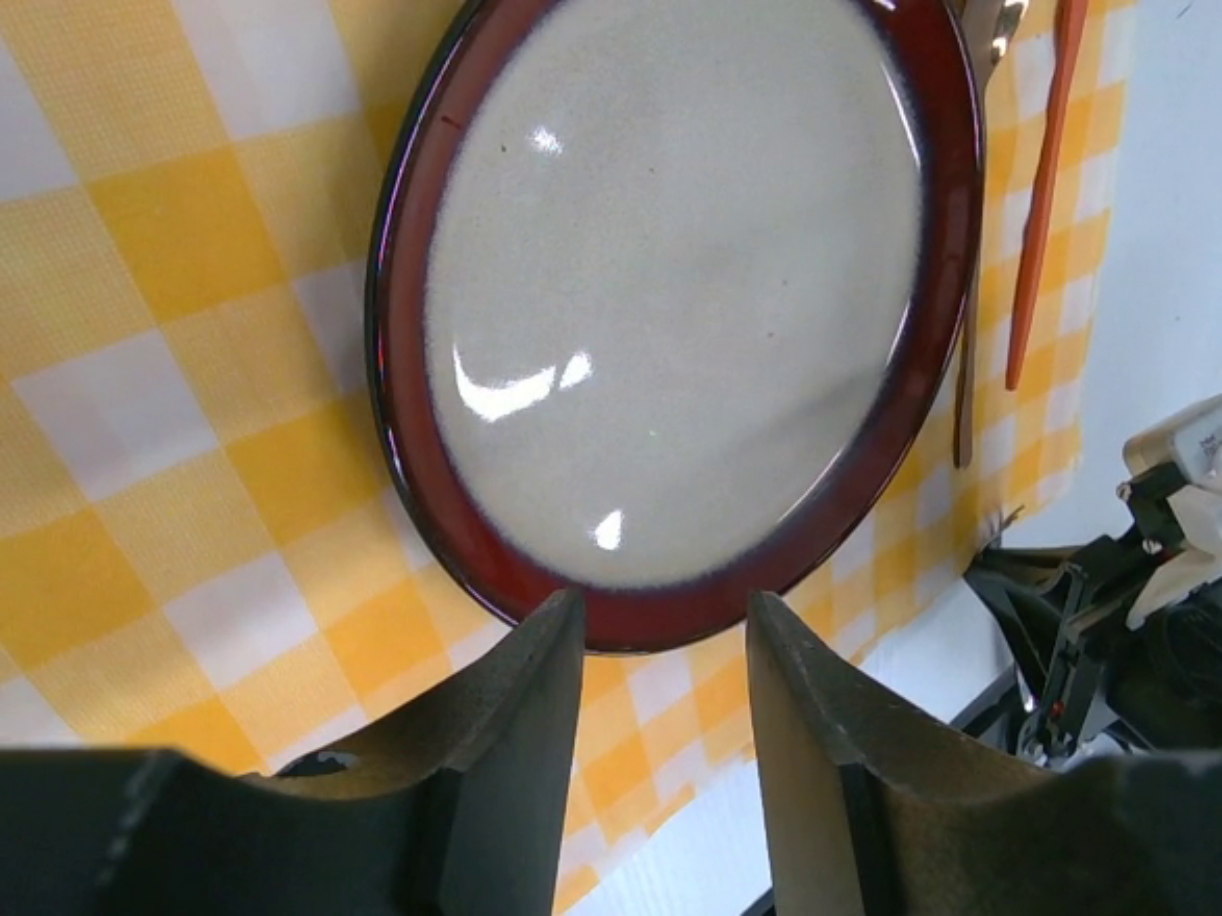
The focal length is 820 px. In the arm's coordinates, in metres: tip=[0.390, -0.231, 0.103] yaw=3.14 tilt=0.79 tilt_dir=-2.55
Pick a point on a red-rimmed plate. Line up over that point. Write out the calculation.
Red-rimmed plate: pixel (673, 255)
Going straight down, the gripper lands at: (473, 478)
Gap right in the picture ~ 0.061 m
Gap up in the picture ~ 0.046 m
Picture right, in the arm's axes = (cos(yaw), sin(yaw)) = (cos(3.14), sin(3.14)) = (-1.000, 0.002)
Picture up, in the arm's axes = (-sin(yaw), cos(yaw)) = (-0.002, -1.000)
Move = gap right * picture right + gap up * picture up = 0.061 * (-1.000, 0.002) + 0.046 * (-0.002, -1.000) = (-0.061, -0.046) m
New position = tip + move = (0.390, -0.231) + (-0.061, -0.046) = (0.329, -0.277) m
Length of the move = sqrt((-0.061)**2 + (-0.046)**2) = 0.076 m
Lined up before moving (within 0.02 m)? 0.076 >= 0.02, so no
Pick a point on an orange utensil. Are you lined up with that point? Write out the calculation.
Orange utensil: pixel (1021, 334)
Going straight down, the gripper lands at: (473, 478)
Gap right in the picture ~ 0.256 m
Gap up in the picture ~ -0.009 m (measured in the arm's xy plane; from this camera angle, the point appears above the landing spot)
Picture right, in the arm's axes = (cos(yaw), sin(yaw)) = (cos(3.14), sin(3.14)) = (-1.000, 0.002)
Picture up, in the arm's axes = (-sin(yaw), cos(yaw)) = (-0.002, -1.000)
Move = gap right * picture right + gap up * picture up = 0.256 * (-1.000, 0.002) + (-0.009) * (-0.002, -1.000) = (-0.256, 0.010) m
New position = tip + move = (0.390, -0.231) + (-0.256, 0.010) = (0.134, -0.221) m
Length of the move = sqrt((-0.256)**2 + 0.010**2) = 0.256 m
Lined up (within 0.02 m)? 0.256 >= 0.02, so no
